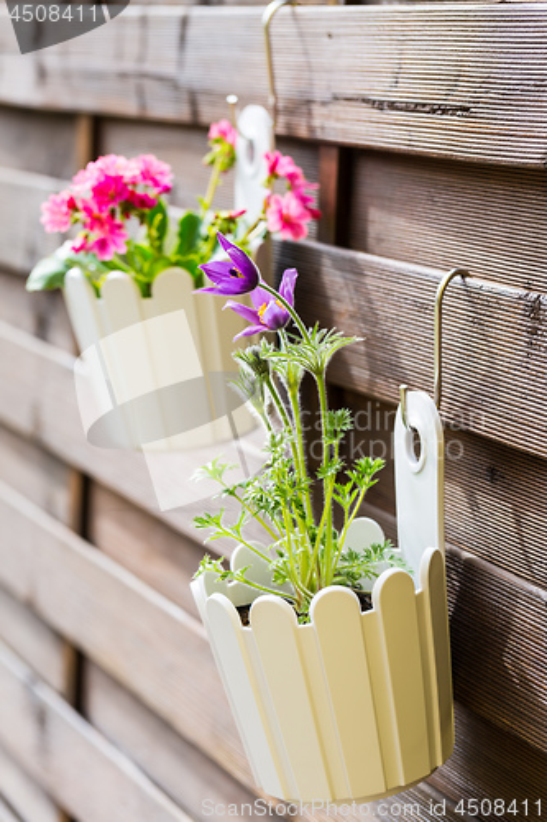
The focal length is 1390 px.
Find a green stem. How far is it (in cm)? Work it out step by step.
Location: (326, 462)
Endpoints: (322, 374), (329, 577)
Size in the image = sqrt((329 - 322)**2 + (577 - 374)**2) = 203 px
Real size ~ 12.1 cm
Distance = focal length * real size / size in the image = 1390 * 12.1 / 203 = 82.9 cm
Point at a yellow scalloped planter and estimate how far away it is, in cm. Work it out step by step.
Location: (347, 655)
Endpoints: (291, 799), (436, 411)
Size in the image = sqrt((436 - 291)**2 + (799 - 411)**2) = 414 px
Real size ~ 24.4 cm
Distance = focal length * real size / size in the image = 1390 * 24.4 / 414 = 81.9 cm
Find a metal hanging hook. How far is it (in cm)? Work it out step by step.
Location: (436, 344)
Endpoints: (406, 428), (455, 268)
Size in the image = sqrt((455 - 406)**2 + (428 - 268)**2) = 167 px
Real size ~ 10.3 cm
Distance = focal length * real size / size in the image = 1390 * 10.3 / 167 = 85.7 cm
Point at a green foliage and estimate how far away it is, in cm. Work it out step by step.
Location: (294, 480)
Endpoints: (291, 309), (307, 618)
Size in the image = sqrt((307 - 291)**2 + (618 - 309)**2) = 309 px
Real size ~ 18.8 cm
Distance = focal length * real size / size in the image = 1390 * 18.8 / 309 = 84.6 cm
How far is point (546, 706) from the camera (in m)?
0.831
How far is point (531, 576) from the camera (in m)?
0.845
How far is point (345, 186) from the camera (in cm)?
97.8
